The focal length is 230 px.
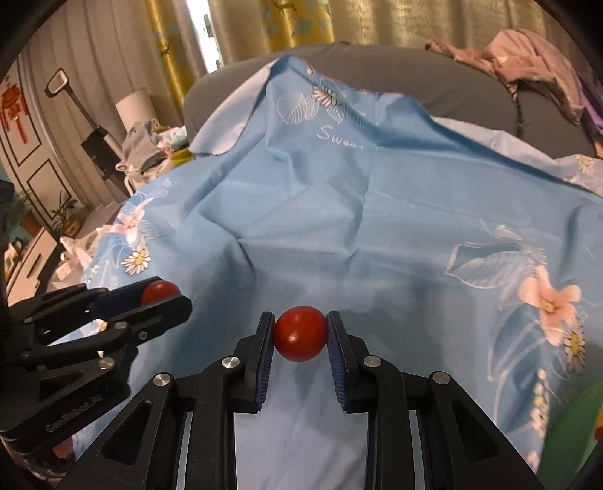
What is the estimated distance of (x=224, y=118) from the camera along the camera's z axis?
401mm

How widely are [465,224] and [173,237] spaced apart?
35.1 centimetres

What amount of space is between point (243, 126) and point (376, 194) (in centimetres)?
32.7

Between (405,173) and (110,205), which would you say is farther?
(110,205)

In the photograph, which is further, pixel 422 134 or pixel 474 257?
pixel 422 134

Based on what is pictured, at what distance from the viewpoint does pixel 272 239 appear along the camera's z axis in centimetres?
20.9

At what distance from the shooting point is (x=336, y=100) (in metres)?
0.34

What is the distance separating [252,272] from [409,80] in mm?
409

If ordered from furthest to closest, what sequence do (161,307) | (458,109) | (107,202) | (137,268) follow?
(107,202) > (458,109) > (137,268) > (161,307)

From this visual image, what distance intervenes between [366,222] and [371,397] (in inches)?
7.10

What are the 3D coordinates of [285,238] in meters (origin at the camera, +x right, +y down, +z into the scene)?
(-0.013, -0.018, 0.208)

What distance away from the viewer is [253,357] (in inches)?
3.22

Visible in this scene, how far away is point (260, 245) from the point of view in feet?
0.69

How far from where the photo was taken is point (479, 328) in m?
0.14

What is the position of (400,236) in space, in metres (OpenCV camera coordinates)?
(0.088, -0.020, 0.191)

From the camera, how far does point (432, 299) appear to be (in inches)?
6.56

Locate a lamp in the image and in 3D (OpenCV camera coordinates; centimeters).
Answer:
(134, 107), at (-68.9, -63.0, 62.2)

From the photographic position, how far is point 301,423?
5.23 inches
